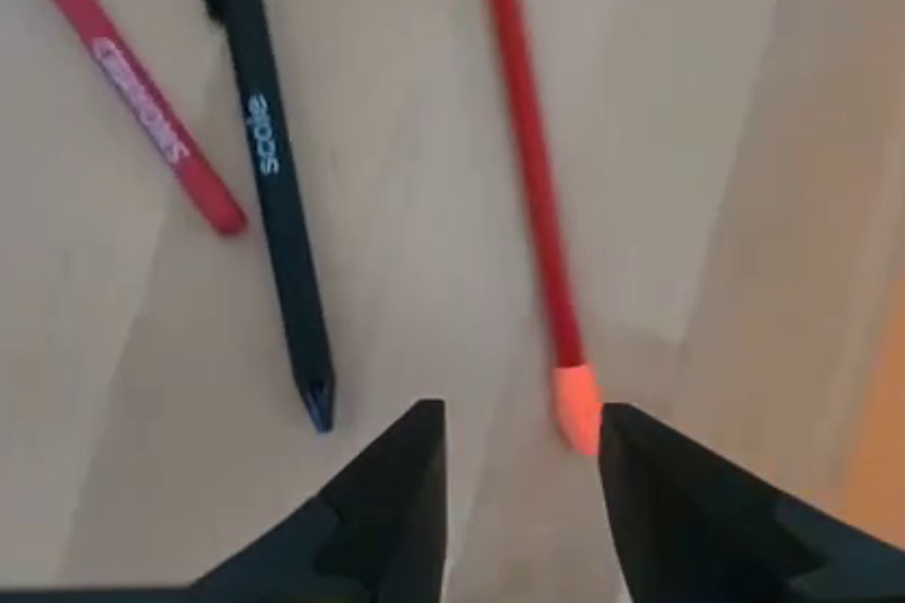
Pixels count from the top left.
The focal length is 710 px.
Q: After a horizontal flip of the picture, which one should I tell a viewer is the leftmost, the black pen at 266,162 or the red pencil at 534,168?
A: the red pencil
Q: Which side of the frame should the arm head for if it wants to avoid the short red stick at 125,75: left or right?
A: right
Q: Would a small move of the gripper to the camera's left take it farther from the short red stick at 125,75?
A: no
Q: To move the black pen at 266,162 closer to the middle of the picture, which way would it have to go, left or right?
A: right
